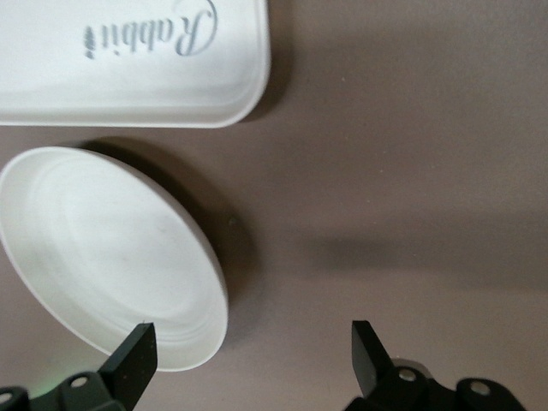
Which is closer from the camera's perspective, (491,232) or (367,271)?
(491,232)

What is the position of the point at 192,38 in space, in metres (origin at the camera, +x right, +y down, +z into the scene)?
(-0.043, -0.087, 0.169)

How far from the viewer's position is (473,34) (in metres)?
0.137

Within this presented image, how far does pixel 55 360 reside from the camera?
1.359 ft

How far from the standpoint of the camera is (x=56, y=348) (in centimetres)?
39.6

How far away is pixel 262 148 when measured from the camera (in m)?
0.190

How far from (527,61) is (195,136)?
16.6cm

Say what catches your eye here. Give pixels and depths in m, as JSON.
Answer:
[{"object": "tray", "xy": [129, 76], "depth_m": 0.190}, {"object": "plate", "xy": [104, 248], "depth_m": 0.271}]

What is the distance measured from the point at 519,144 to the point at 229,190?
154mm

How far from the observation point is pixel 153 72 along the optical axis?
0.184 metres

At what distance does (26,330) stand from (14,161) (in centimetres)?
28.6

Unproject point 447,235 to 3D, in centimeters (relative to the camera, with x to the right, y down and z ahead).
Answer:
(9.3, 1.5, 18.0)

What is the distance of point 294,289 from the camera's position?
0.232 metres

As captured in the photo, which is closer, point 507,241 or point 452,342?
point 507,241

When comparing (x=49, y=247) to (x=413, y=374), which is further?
(x=49, y=247)

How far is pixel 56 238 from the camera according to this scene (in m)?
0.279

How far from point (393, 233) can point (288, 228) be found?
0.063 metres

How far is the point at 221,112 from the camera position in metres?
0.180
